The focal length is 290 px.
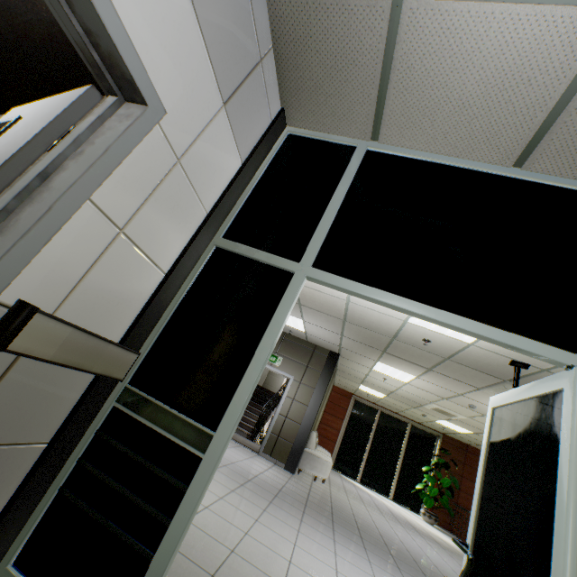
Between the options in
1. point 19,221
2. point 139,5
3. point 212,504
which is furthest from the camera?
point 212,504

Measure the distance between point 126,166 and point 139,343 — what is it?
0.99 m

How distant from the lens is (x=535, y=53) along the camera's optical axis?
149 centimetres

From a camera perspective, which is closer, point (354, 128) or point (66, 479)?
point (66, 479)

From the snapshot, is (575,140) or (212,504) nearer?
(575,140)

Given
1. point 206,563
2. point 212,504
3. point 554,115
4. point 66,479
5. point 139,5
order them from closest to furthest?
point 139,5
point 66,479
point 554,115
point 206,563
point 212,504

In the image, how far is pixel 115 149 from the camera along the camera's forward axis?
3.99 feet

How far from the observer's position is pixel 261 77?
200 centimetres

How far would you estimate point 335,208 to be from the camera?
2.04 meters

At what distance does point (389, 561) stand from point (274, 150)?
575cm

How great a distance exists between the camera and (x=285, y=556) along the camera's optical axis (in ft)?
9.49

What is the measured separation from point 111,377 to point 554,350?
2.33 metres

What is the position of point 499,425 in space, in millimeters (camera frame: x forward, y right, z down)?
(2039, 1488, 965)

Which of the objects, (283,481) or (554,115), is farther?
(283,481)

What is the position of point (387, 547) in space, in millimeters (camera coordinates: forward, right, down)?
(4918, 1683, 4418)

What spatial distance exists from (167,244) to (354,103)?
1665mm

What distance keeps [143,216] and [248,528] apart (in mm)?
3381

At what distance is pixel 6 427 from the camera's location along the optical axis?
3.93 ft

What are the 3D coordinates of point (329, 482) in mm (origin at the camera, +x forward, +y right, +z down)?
(8633, 1227, 5814)

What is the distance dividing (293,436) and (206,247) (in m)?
7.04

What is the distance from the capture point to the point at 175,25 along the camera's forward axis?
1.29 metres

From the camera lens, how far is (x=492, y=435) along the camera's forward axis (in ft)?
6.84

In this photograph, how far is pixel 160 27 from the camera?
48.6 inches
